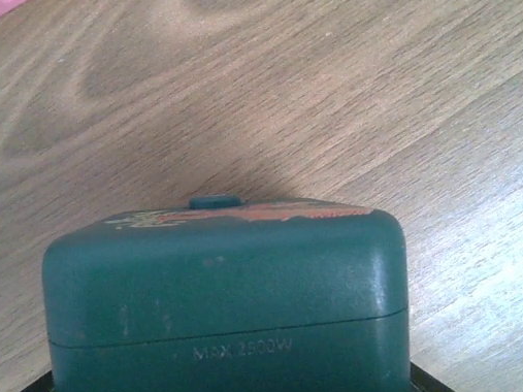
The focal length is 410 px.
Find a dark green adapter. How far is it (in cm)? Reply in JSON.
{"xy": [227, 333], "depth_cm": 6.3}
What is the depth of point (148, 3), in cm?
10.5
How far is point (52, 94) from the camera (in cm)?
11.0
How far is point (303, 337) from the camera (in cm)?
6.3
